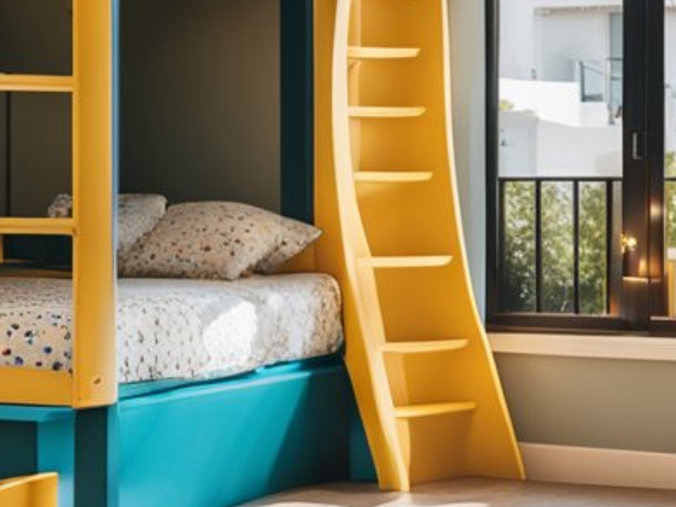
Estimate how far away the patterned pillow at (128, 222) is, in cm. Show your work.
Edge pixels: (46, 213), (165, 213)
Physical span ≈ 39.2 cm
Apparent span = 165 − 46 = 119 px
Focal length ≈ 1960 px
Depth = focal length × physical span ÷ apparent span = 1960 × 39.2 ÷ 119 = 645.6 cm
